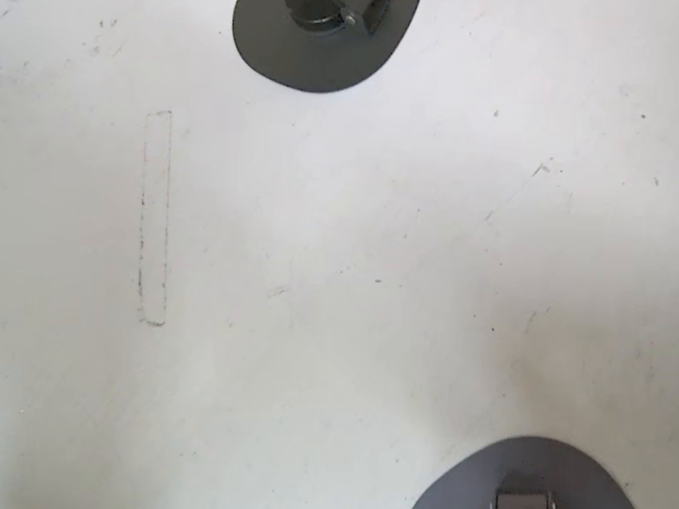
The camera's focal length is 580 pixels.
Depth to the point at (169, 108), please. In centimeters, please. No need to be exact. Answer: About 28 centimetres from the camera.
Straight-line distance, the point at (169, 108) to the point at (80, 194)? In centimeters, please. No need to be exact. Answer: approx 5 centimetres
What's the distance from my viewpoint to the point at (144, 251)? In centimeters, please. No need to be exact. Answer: Around 26 centimetres.
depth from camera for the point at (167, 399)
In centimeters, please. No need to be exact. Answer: 24 centimetres.
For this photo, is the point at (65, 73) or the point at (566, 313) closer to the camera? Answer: The point at (566, 313).
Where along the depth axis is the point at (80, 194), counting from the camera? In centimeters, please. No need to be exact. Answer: That's 28 centimetres.
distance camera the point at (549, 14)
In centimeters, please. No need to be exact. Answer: Its depth is about 23 centimetres.
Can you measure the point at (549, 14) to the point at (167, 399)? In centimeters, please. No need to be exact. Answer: That's roughly 21 centimetres.
